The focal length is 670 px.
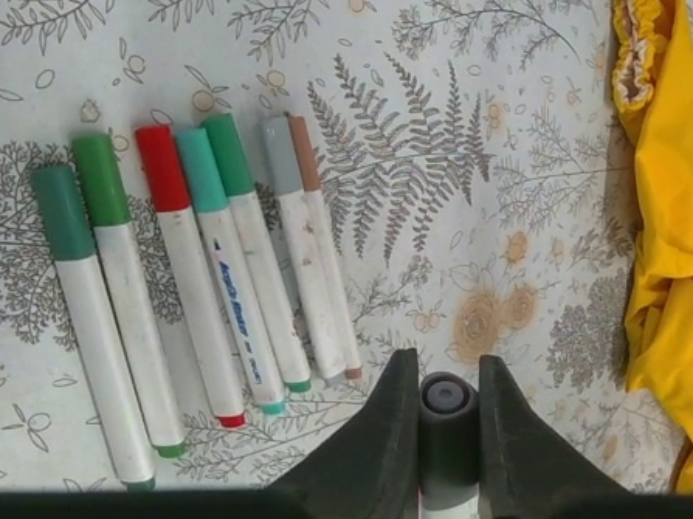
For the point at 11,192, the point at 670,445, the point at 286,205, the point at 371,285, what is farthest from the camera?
the point at 670,445

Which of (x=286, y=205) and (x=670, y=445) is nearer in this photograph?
(x=286, y=205)

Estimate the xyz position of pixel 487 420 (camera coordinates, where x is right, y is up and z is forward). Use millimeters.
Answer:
(22, -25, 99)

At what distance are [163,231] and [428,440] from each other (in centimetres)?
17.0

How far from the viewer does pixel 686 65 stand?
439mm

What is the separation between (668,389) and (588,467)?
0.455 meters

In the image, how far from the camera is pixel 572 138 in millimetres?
421

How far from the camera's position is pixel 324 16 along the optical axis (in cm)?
29.6

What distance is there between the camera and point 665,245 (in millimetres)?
452

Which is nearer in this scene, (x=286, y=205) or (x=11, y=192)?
(x=11, y=192)

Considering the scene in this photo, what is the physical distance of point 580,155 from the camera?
43.0 centimetres

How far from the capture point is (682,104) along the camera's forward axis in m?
0.447

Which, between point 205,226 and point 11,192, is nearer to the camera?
point 11,192

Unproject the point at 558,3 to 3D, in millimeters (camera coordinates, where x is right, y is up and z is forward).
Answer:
(130, 157, 396)

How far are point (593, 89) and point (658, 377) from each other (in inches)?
8.64

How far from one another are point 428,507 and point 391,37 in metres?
0.245

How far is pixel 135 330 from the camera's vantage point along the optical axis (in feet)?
0.828

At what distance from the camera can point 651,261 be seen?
0.456 metres

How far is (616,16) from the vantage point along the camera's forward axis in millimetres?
428

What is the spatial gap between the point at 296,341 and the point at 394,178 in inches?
3.75

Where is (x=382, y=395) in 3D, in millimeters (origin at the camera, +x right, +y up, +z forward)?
(6, -23, 113)

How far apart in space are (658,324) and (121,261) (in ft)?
1.301

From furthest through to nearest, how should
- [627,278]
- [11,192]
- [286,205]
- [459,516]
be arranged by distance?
[627,278] → [286,205] → [11,192] → [459,516]
